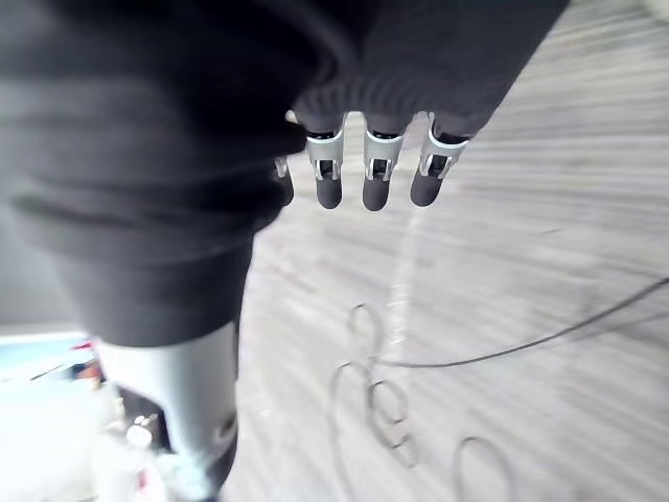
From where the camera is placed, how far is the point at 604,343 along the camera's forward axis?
488 millimetres

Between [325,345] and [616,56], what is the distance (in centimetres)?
92.3

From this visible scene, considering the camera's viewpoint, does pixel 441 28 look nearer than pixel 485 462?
Yes

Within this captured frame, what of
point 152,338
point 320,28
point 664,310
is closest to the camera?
point 320,28

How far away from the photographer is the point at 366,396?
0.886 m

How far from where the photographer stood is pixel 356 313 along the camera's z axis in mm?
924

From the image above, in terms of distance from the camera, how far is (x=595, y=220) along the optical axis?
49.9 centimetres

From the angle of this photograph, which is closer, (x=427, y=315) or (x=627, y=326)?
(x=627, y=326)

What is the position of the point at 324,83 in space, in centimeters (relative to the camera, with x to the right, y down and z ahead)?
(0.0, -3.9, 6.8)

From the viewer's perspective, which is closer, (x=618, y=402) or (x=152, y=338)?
(x=152, y=338)

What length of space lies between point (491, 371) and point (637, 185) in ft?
1.282

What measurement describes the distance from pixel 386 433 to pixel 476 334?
0.382 meters

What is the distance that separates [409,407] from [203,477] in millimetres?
748

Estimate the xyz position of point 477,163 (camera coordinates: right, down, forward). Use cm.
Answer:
(30.7, -20.3, 64.1)

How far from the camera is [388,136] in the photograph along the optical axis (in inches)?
4.87

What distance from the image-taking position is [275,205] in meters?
0.069

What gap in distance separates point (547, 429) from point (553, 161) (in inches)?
18.30

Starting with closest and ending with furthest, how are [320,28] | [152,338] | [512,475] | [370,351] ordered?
[320,28], [152,338], [512,475], [370,351]

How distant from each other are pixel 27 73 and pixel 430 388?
810mm

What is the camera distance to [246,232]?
0.218 feet

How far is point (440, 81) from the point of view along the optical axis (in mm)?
72

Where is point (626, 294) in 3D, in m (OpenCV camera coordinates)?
(0.450, 0.046, 0.468)

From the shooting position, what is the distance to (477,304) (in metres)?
0.646
